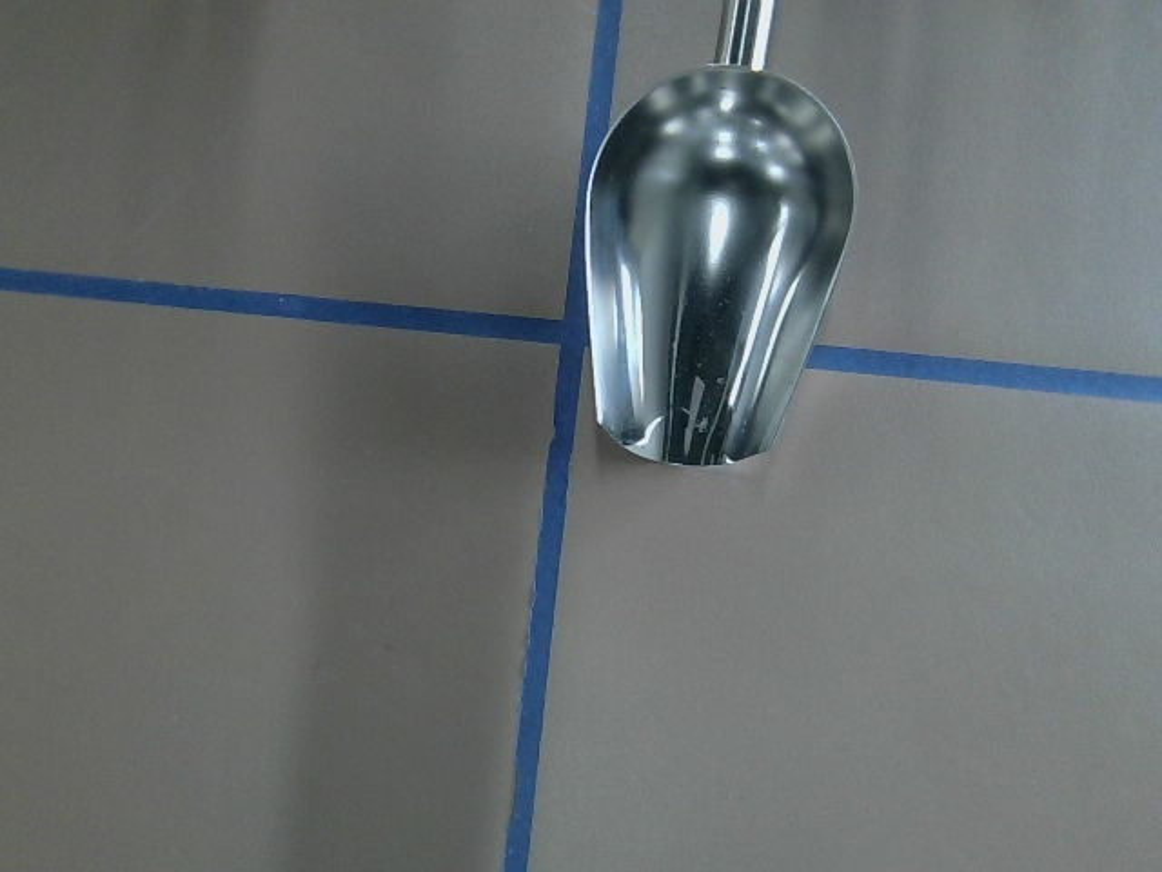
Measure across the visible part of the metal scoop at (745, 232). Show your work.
Actual size: about 9.6 cm
Edges: (587, 232), (846, 232)
Apparent size = 846 - 587 = 259 px
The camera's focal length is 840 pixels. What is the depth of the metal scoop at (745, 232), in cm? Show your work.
Depth = focal length * actual size / apparent size = 840 * 9.6 / 259 = 31.1 cm
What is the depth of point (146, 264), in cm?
36.2
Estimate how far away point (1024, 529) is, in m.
0.34
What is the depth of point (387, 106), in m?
0.36
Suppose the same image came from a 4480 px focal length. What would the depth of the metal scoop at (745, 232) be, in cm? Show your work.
Depth = focal length * actual size / apparent size = 4480 * 9.6 / 259 = 166.1 cm
